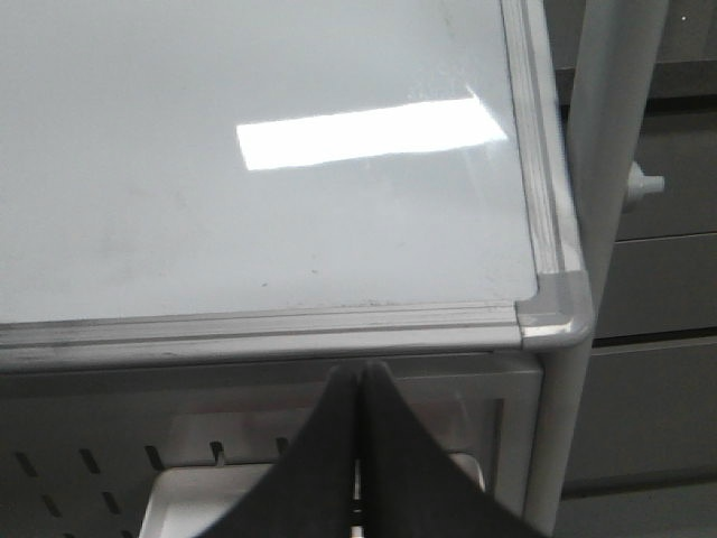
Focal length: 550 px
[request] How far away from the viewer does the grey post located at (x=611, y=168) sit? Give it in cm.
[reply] I'd say 22.6 centimeters.
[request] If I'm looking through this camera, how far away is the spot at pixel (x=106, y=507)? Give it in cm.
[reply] Approximately 36.5 centimeters.
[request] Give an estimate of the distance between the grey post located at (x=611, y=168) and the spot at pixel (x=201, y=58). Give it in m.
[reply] About 0.193 meters, straight-line.
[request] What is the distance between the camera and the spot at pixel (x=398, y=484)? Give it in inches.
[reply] That's 2.8 inches.
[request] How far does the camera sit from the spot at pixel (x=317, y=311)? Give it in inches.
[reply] That's 9.1 inches.
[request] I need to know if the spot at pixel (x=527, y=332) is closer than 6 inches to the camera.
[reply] no
